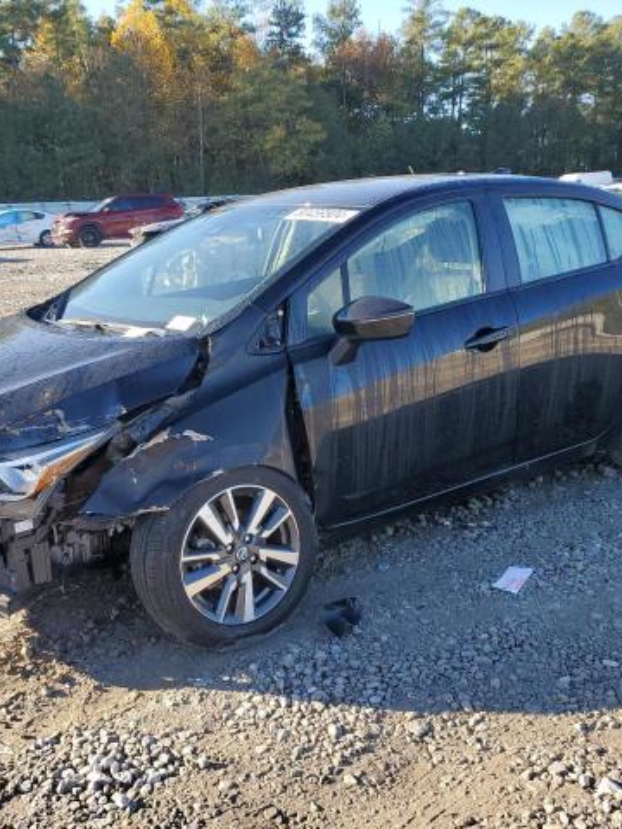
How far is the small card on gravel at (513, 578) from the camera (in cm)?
387.7
